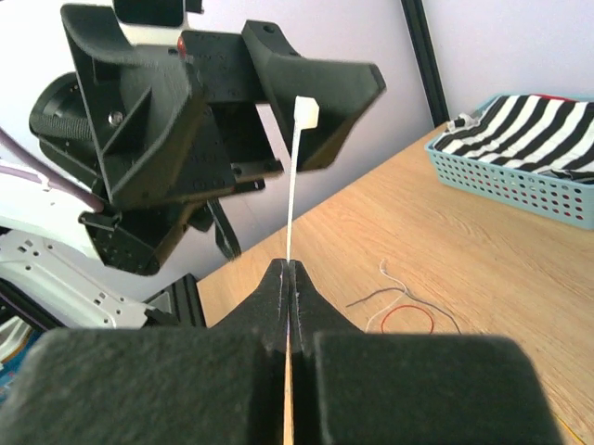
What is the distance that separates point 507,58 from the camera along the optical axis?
26.67 inches

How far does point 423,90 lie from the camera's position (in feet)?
2.97

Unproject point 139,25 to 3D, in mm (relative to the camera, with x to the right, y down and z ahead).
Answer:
(-92, -115, 208)

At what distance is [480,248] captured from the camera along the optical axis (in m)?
0.54

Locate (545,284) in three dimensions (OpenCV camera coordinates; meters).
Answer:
(0.310, 0.075, 0.455)

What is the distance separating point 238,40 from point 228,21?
557 millimetres

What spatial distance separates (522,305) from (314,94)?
0.42m

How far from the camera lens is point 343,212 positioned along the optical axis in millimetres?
775

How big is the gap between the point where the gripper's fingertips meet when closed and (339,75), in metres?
0.09

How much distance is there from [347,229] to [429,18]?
510mm

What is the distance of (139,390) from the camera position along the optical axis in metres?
0.03

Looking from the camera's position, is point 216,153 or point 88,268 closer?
point 216,153

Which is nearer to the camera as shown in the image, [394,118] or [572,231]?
[572,231]

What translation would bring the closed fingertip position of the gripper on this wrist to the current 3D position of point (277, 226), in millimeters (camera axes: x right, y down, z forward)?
(-46, -14, 749)

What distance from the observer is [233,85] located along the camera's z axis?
8.30 inches

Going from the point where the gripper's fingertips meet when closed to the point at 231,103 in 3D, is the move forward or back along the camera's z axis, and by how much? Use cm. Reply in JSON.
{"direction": "forward", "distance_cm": 6.0}

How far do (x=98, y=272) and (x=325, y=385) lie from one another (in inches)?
33.81

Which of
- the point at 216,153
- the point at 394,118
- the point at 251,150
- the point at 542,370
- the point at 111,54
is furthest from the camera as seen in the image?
the point at 394,118

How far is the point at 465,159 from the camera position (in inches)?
23.42

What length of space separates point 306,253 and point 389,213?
0.584 ft

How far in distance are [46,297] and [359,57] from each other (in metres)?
0.75

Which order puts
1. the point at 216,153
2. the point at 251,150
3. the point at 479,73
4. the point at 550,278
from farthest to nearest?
the point at 479,73, the point at 550,278, the point at 251,150, the point at 216,153

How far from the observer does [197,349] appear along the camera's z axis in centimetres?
3.3

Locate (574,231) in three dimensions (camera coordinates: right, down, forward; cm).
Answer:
(37.7, 0.9, 49.4)

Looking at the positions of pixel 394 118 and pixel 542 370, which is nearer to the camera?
pixel 542 370

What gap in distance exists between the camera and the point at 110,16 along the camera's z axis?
6.84 inches

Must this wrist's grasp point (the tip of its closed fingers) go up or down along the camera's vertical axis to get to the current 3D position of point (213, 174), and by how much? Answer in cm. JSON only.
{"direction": "up", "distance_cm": 4.4}
